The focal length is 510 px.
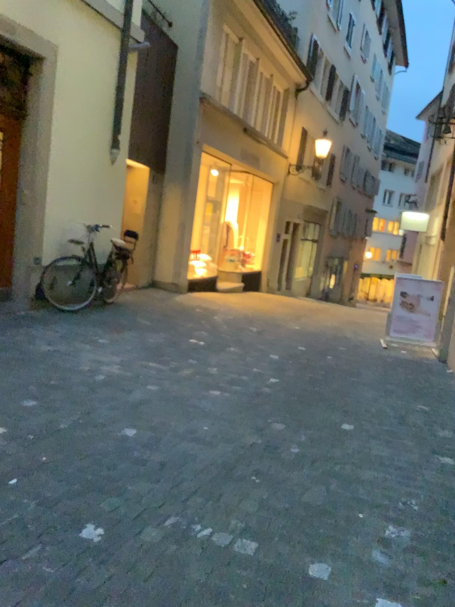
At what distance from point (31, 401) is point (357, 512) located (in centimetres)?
219

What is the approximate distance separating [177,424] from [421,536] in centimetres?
160

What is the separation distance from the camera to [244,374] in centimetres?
465

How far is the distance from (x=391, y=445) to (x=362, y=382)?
154 centimetres

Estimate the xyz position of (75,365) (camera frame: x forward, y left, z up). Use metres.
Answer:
(4.27, 1.27, -0.57)

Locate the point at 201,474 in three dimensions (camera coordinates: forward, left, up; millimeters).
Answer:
(2689, 133, -936)

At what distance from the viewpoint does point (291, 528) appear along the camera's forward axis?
228 cm

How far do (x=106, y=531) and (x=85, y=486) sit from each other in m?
0.39

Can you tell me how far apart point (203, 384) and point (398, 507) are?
2016 millimetres

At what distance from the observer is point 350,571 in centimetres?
203

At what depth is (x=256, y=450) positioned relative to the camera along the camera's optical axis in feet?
10.0

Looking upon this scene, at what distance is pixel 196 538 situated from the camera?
7.02 feet

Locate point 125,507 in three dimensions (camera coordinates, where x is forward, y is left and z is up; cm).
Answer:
(231, 46, -96)

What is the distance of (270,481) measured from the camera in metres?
2.69

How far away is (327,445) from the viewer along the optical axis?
3.25 metres

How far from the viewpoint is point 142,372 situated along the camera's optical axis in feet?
14.3

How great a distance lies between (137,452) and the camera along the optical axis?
2.87 m
